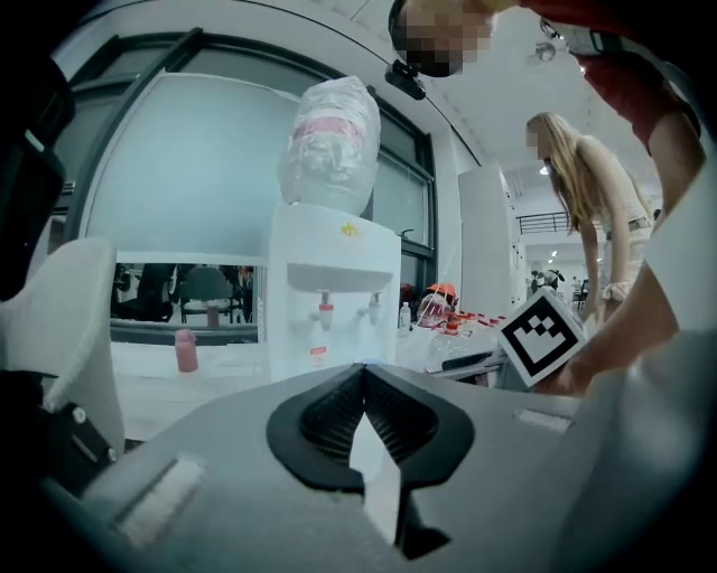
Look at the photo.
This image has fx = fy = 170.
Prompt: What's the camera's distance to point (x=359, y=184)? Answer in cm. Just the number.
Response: 38.1

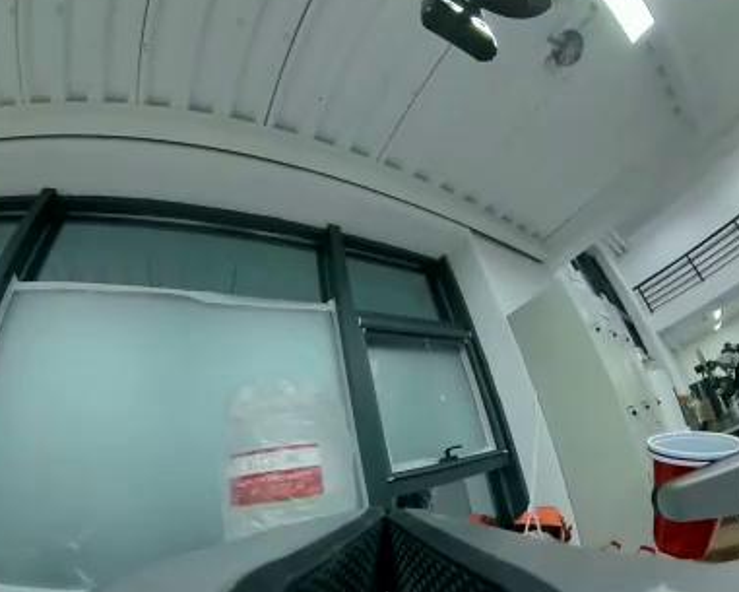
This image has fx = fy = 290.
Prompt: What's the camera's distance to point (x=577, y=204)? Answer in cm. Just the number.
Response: 245.2

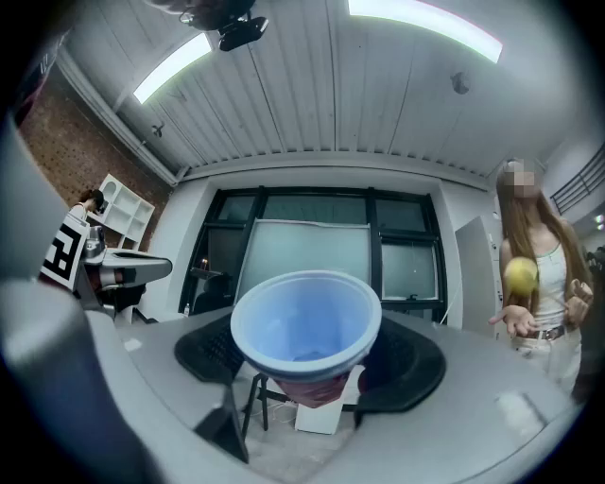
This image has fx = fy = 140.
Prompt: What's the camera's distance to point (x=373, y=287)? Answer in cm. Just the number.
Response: 142.7

